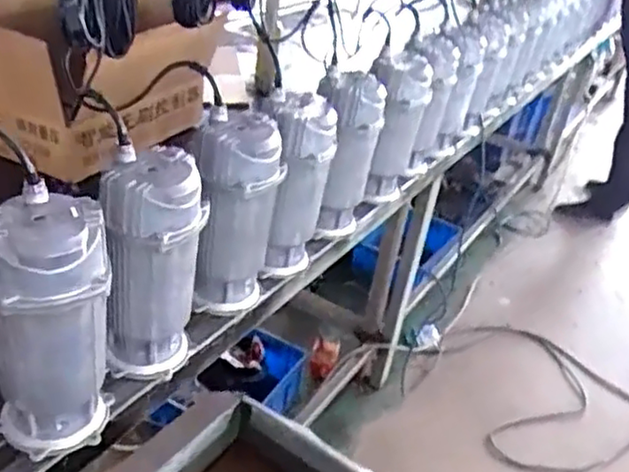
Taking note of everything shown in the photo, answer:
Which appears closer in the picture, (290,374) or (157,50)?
(157,50)

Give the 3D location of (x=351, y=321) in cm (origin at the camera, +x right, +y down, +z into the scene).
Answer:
(12.6, 29.3, 234.8)

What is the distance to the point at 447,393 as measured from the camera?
215.1 centimetres

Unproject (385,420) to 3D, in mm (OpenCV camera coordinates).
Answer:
(212, 555, 2084)

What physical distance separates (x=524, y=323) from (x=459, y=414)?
0.747 metres

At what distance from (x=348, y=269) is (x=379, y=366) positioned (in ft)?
1.852

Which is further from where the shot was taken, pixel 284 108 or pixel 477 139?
pixel 477 139

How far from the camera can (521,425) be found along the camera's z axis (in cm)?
211.1

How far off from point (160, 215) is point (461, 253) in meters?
1.960

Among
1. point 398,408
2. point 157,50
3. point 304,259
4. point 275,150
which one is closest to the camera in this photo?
point 275,150

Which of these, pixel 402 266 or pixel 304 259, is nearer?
pixel 304 259

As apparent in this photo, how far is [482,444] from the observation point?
2.020m

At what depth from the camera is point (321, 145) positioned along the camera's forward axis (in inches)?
41.65

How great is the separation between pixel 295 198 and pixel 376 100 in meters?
0.242

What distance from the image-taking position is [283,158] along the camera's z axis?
1.022 meters

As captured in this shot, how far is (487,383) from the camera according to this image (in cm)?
219.9

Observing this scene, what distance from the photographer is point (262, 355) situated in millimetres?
2068

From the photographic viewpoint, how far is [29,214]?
2.310 ft

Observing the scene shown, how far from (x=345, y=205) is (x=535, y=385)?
126.6cm

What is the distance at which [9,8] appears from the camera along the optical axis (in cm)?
130.2

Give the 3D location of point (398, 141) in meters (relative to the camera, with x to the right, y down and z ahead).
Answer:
(0.171, -0.193, 1.405)

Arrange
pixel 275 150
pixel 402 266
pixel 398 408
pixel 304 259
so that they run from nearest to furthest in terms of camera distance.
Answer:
pixel 275 150
pixel 304 259
pixel 402 266
pixel 398 408

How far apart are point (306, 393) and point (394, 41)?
3.431 ft
